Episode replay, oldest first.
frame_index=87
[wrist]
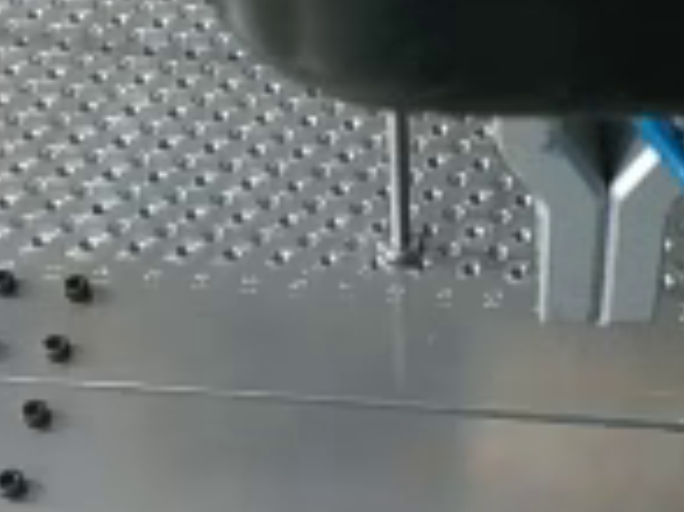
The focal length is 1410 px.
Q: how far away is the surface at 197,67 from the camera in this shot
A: From where the picture was taken, the surface at 197,67 is about 672 mm away.
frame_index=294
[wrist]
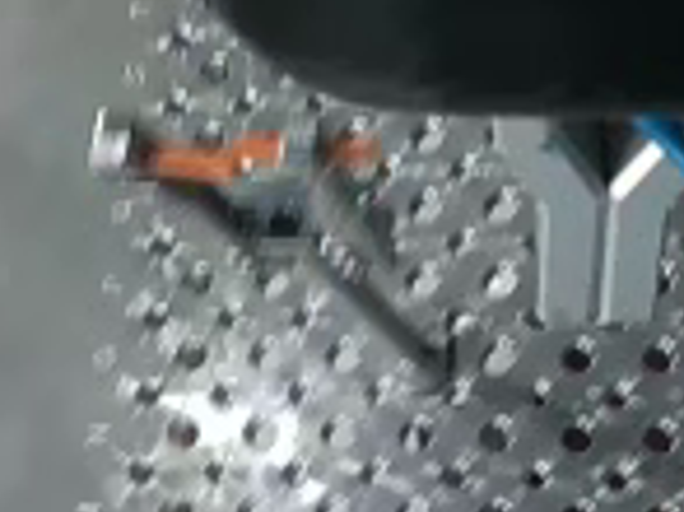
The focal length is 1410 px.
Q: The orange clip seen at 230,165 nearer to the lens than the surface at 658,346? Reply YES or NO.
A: YES
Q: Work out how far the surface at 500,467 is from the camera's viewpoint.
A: The surface at 500,467 has a depth from the camera of 344 mm.
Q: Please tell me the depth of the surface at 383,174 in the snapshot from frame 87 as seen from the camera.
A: Along the camera's viewing axis, the surface at 383,174 in the snapshot from frame 87 is 621 mm out.
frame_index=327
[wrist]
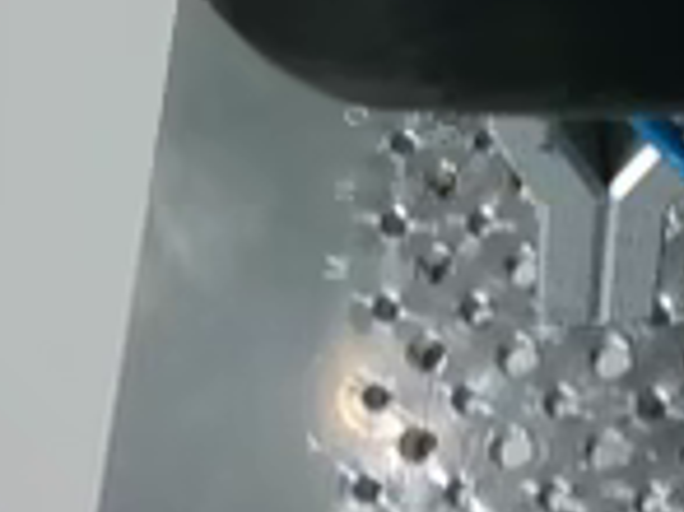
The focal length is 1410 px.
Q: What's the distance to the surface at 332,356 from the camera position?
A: In this image, the depth of the surface at 332,356 is roughly 315 mm.
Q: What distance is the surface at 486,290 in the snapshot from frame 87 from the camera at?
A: The z-distance from the camera to the surface at 486,290 in the snapshot from frame 87 is 577 mm.
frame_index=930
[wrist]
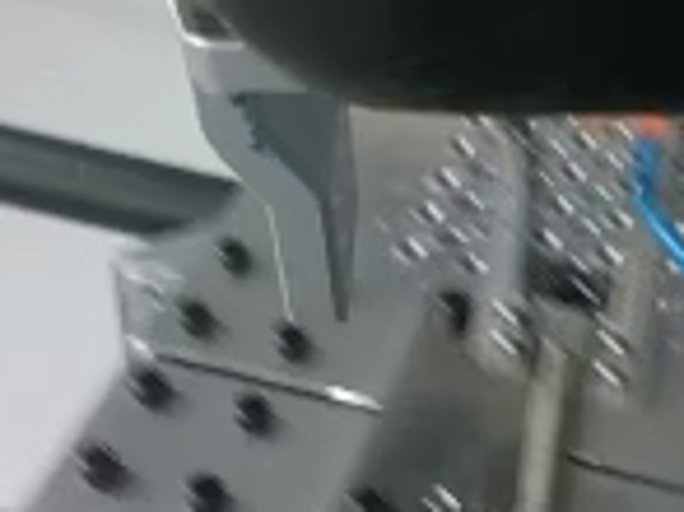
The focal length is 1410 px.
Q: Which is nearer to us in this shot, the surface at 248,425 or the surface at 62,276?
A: Looking at the surface at 248,425 and the surface at 62,276, the camera sits closer to the surface at 248,425.
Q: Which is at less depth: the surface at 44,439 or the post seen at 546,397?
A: Of the two, the surface at 44,439 and the post seen at 546,397, the one nearest the camera is the post seen at 546,397.
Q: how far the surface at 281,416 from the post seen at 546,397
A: distance from the surface at 281,416 to the post seen at 546,397 is roughly 74 mm
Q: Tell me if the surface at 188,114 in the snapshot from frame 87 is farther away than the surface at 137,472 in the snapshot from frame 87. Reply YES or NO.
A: YES
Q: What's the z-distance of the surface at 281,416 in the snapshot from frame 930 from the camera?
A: From where the picture was taken, the surface at 281,416 in the snapshot from frame 930 is about 394 mm away.
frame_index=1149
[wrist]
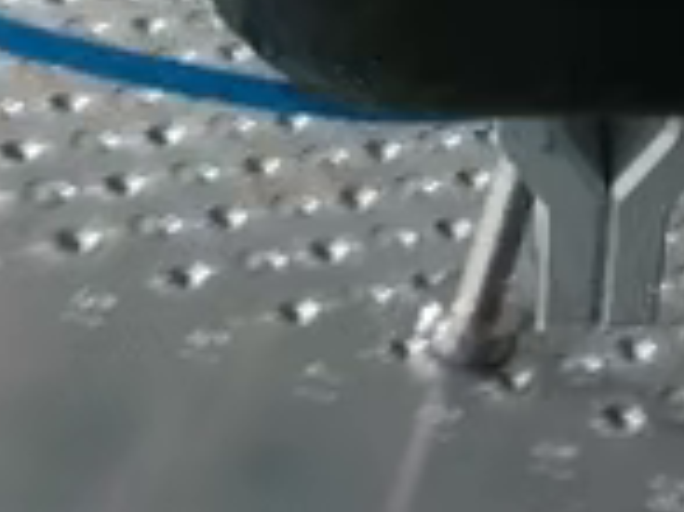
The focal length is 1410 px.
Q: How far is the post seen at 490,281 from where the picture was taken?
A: The photo places the post seen at 490,281 at a depth of 241 mm.
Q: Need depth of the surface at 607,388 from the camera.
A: The camera is separated from the surface at 607,388 by 246 mm.
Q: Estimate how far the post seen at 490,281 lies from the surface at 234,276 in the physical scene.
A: Straight-line distance, the surface at 234,276 to the post seen at 490,281: 45 mm.
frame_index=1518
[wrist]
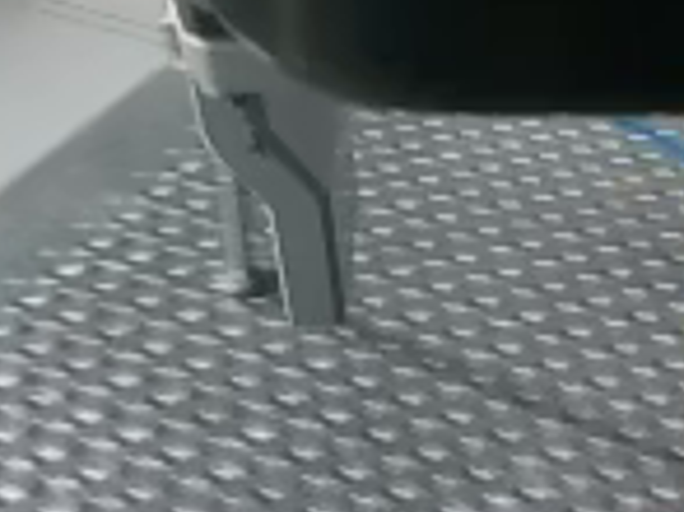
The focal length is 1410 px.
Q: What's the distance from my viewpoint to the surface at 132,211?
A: The camera sees the surface at 132,211 at a depth of 618 mm.
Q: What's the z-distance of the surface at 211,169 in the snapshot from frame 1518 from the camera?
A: The surface at 211,169 in the snapshot from frame 1518 lies at roughly 641 mm from the camera.
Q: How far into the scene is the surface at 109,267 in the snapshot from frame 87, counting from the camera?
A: The surface at 109,267 in the snapshot from frame 87 sits 595 mm from the camera.
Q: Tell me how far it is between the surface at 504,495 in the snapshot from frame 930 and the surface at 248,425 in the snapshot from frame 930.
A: Straight-line distance, the surface at 504,495 in the snapshot from frame 930 to the surface at 248,425 in the snapshot from frame 930: 72 mm.
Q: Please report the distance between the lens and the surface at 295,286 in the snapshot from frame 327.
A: The surface at 295,286 in the snapshot from frame 327 lies at roughly 322 mm from the camera.
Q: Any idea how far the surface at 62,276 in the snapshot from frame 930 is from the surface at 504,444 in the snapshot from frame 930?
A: Measured in 3D, the distance from the surface at 62,276 in the snapshot from frame 930 to the surface at 504,444 in the snapshot from frame 930 is 1223 mm.
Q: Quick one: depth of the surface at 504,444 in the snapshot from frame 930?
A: From where the picture was taken, the surface at 504,444 in the snapshot from frame 930 is about 382 mm away.
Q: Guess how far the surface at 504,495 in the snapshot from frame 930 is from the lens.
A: Along the camera's viewing axis, the surface at 504,495 in the snapshot from frame 930 is 369 mm out.
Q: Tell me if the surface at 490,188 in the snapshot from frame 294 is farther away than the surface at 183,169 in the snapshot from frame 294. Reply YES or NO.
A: YES
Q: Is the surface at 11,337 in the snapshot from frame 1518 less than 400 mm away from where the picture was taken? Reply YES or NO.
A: NO
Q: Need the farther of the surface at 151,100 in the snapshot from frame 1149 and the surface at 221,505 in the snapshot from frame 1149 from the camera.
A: Of the surface at 151,100 in the snapshot from frame 1149 and the surface at 221,505 in the snapshot from frame 1149, the more remote from the camera is the surface at 151,100 in the snapshot from frame 1149.
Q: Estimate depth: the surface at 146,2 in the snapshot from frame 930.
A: The surface at 146,2 in the snapshot from frame 930 is at a depth of 1866 mm.
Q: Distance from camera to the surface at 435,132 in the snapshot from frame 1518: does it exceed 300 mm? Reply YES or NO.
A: YES
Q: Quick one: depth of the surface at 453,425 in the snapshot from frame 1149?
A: In camera coordinates, the surface at 453,425 in the snapshot from frame 1149 has a depth of 230 mm.
